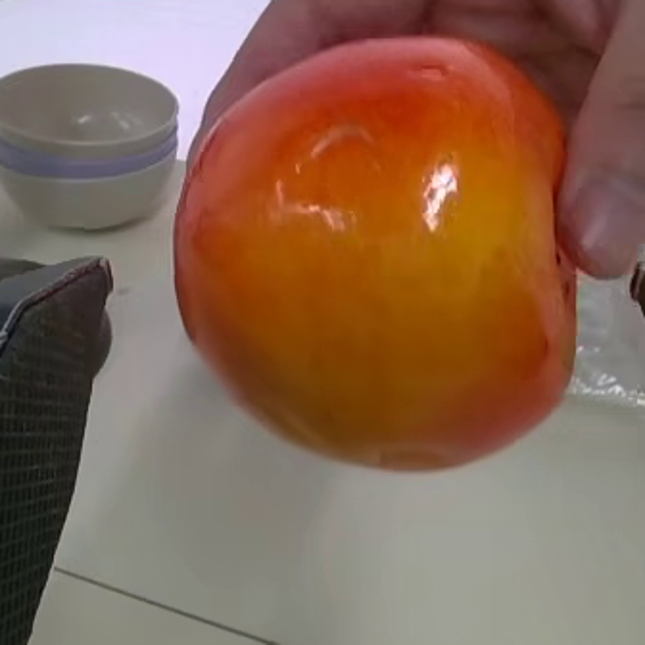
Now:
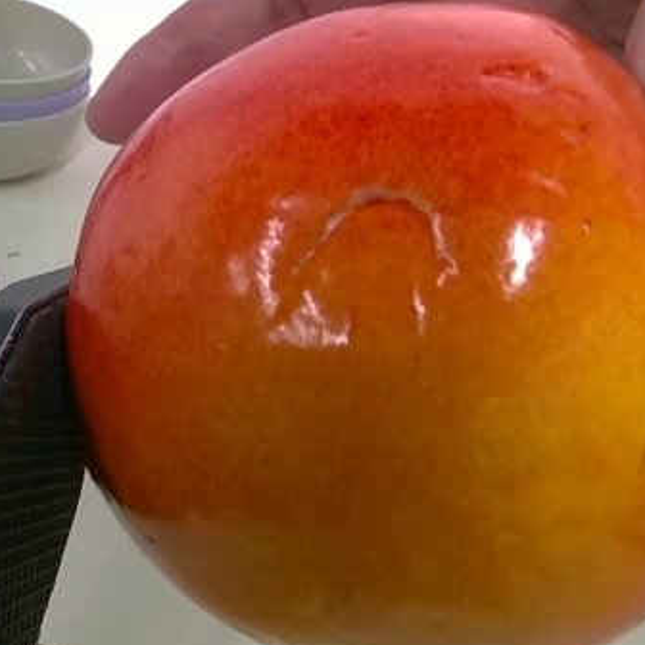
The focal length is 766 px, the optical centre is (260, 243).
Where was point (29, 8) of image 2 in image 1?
[120, 75]
